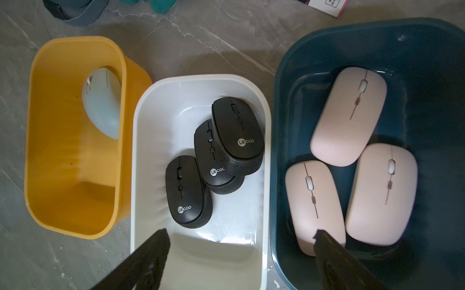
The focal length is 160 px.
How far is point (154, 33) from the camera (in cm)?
26.5
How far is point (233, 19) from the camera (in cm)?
24.0
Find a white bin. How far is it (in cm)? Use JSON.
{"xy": [218, 254], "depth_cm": 24.3}
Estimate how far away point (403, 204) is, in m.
0.174
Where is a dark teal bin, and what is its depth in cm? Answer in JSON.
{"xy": [414, 50], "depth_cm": 15.8}
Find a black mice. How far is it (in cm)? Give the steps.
Location: (188, 192)
Edges: (167, 199), (206, 186)
Size in pixels = sqrt((206 - 167)**2 + (199 - 186)**2) = 41 px
Real size ~ 5.8 cm
Depth = focal length * real size / size in pixels = 160 * 5.8 / 41 = 22.6 cm
